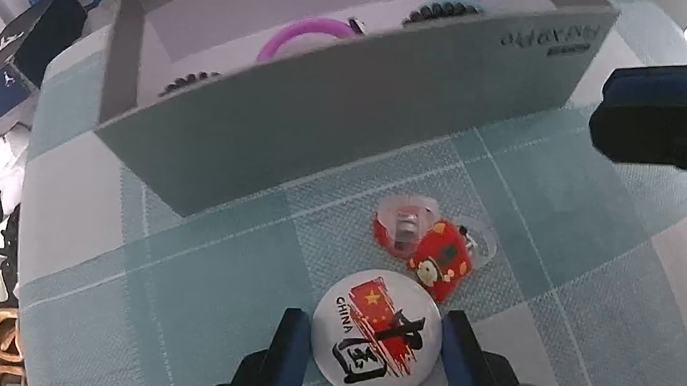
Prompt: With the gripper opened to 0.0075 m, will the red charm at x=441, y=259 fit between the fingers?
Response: no

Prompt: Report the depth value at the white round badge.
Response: 0.117 m

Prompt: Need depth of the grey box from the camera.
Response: 0.112 m

